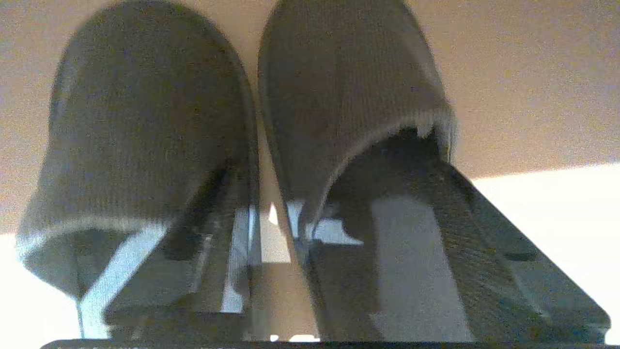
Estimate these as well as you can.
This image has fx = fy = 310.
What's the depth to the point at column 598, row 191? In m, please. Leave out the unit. 0.192
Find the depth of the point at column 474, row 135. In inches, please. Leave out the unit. 7.4
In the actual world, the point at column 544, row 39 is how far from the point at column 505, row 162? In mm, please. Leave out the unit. 80
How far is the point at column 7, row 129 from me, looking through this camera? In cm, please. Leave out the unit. 17.2
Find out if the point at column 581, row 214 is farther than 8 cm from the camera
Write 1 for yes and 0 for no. 1
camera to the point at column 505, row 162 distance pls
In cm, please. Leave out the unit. 19.1
